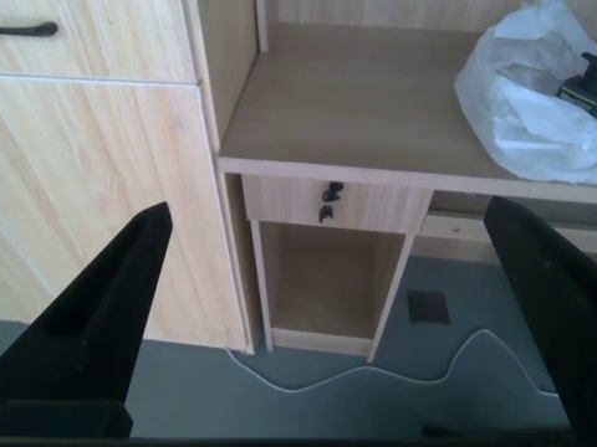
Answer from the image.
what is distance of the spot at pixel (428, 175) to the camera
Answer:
57.4cm
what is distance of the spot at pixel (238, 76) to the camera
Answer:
66.1cm
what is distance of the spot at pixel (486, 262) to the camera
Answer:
128.8cm
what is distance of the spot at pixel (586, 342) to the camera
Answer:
8.7cm
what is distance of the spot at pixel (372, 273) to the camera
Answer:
110.3cm
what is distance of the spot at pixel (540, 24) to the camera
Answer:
69.2cm
